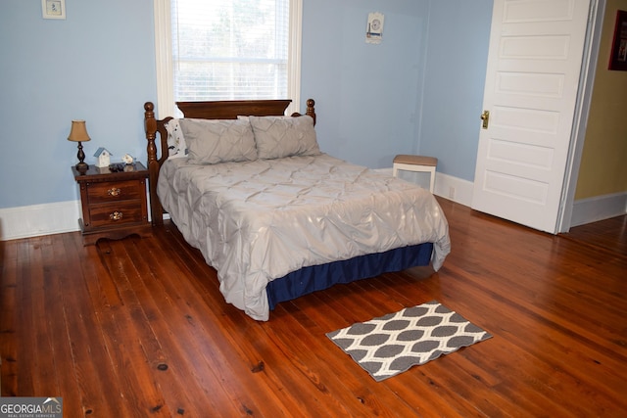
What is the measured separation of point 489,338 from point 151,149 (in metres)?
2.99

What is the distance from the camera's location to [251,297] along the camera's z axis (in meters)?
2.76

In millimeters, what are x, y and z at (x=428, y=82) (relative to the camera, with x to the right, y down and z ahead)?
(1314, -1442, 5688)

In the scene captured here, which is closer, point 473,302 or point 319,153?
point 473,302

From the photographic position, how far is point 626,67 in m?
4.52

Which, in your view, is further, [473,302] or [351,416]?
[473,302]

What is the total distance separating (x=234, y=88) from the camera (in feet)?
15.1

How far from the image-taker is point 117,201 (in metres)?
3.91

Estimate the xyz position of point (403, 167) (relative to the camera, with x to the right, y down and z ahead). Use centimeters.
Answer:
(96, -44, 534)

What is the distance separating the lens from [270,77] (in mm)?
4781

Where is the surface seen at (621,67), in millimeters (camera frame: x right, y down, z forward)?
(2760, -1272, 4465)

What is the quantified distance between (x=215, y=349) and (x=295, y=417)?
0.65m

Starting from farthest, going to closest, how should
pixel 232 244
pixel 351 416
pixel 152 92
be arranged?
1. pixel 152 92
2. pixel 232 244
3. pixel 351 416

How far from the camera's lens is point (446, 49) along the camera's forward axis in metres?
5.41

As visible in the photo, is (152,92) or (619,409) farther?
(152,92)

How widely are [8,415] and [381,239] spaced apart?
2.15 metres

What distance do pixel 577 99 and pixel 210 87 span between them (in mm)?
3144

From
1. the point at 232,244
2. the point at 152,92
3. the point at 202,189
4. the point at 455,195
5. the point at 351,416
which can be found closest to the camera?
the point at 351,416

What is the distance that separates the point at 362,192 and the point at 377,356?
1.18m

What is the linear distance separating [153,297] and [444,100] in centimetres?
386

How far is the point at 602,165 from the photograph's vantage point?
471 centimetres

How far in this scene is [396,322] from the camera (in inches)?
114

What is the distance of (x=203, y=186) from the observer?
349cm
